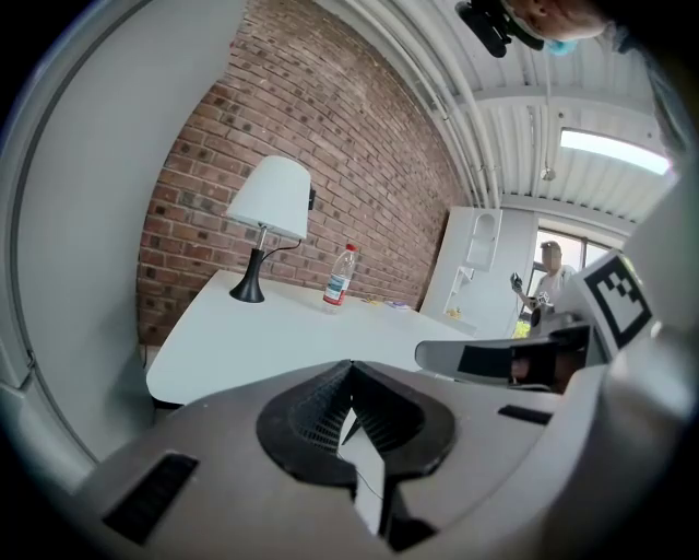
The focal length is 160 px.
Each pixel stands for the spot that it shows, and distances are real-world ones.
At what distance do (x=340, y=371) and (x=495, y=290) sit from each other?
117.93 inches

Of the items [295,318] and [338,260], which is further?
[338,260]

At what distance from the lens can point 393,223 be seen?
114.9 cm

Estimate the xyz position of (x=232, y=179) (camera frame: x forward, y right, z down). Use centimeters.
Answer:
(50.3, -45.0, -38.1)

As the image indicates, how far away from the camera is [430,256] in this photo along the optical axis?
166.5cm

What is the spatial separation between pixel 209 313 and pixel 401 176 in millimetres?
1332

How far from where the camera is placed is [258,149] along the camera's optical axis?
1.709ft

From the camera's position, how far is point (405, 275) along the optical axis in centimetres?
142.9

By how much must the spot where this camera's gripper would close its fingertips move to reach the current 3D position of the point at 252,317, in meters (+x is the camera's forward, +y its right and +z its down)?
(0.213, -0.215, 0.033)

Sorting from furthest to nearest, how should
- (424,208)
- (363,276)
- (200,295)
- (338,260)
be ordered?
(424,208) → (363,276) → (338,260) → (200,295)

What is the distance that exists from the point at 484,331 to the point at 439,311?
1363 millimetres

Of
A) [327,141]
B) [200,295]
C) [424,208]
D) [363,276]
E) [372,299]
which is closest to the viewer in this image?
[200,295]

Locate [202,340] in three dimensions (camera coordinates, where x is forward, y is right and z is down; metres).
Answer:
(0.189, -0.218, 0.094)

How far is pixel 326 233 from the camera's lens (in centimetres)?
83.5

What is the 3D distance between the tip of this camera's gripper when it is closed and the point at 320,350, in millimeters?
213

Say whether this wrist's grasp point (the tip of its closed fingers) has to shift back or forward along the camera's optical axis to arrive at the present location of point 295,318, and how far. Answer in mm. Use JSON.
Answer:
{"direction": "forward", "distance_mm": 287}

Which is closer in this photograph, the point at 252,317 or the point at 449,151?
the point at 252,317

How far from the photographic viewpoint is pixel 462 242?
1466 mm

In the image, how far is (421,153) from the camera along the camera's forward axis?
1.15 meters

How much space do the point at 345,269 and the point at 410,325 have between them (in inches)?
16.72

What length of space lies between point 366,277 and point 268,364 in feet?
3.10

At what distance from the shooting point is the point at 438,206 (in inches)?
60.08

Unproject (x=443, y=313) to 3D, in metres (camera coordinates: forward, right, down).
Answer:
(1.509, 0.972, 0.359)

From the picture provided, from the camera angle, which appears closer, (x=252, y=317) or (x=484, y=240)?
(x=252, y=317)

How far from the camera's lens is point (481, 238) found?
1.33 m

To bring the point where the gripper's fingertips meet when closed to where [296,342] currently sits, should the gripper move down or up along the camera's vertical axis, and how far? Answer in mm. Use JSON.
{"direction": "down", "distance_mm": 71}

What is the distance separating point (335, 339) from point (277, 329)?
0.13 metres
